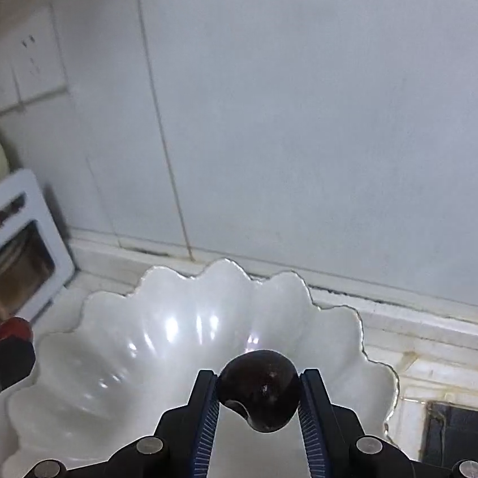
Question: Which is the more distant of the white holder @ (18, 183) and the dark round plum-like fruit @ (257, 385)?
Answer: white holder

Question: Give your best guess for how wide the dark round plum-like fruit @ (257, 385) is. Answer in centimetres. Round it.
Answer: 3

